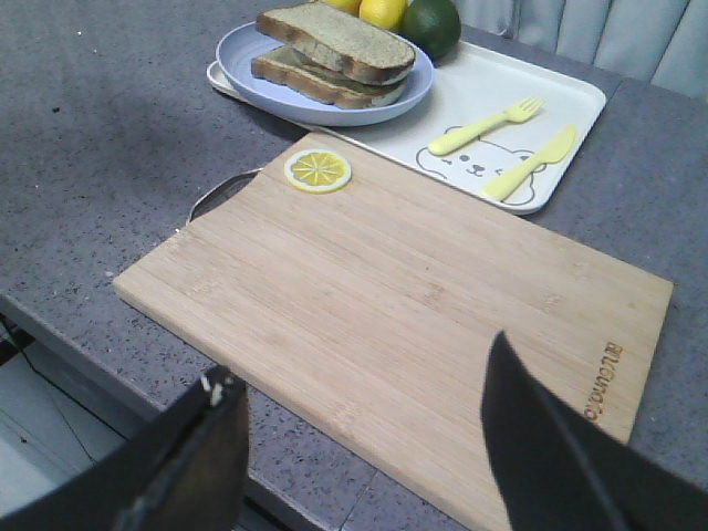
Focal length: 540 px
From the lens, the sandwich at 333,49 is about 0.515 m away.
Of the point at 238,77 and the point at 404,301, the camera is farther from the point at 238,77.
Between the point at 96,80 and the point at 573,238, the more distant from the lens is the point at 96,80.
Along the camera's viewing axis, the point at 610,507 is 0.064 m out.
